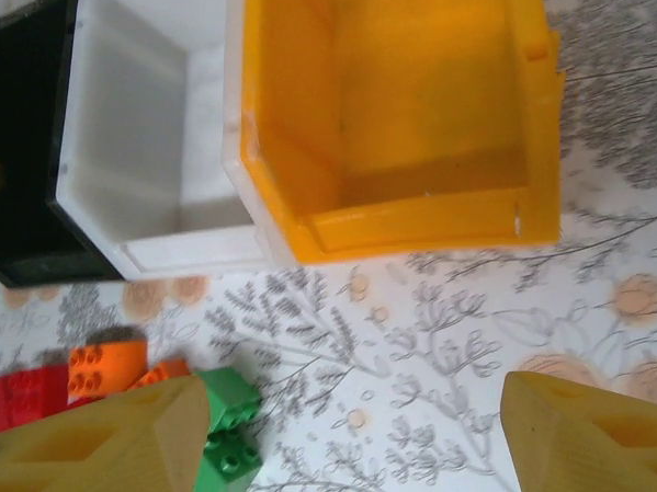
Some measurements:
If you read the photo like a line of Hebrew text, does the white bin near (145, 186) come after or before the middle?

after

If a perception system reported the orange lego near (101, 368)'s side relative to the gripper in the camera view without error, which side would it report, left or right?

left

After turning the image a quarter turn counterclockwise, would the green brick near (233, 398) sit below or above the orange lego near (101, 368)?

above

